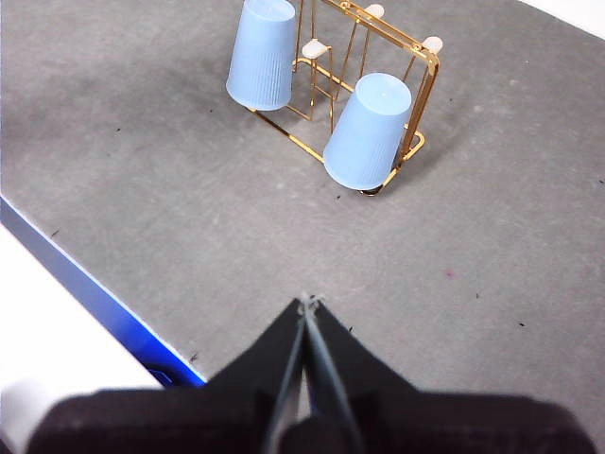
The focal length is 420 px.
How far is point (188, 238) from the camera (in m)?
0.486
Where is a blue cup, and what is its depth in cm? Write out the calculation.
Position in the image: (259, 80)
Opposite edges: (233, 52), (293, 56)
Size in the image = √((293 − 233)² + (56 − 52)²) = 60 px
Actual size ≈ 6.4 cm
Depth = focal length × actual size / size in the image = 420 × 6.4 / 60 = 44.8 cm
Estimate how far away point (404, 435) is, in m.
0.053
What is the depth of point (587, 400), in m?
0.429
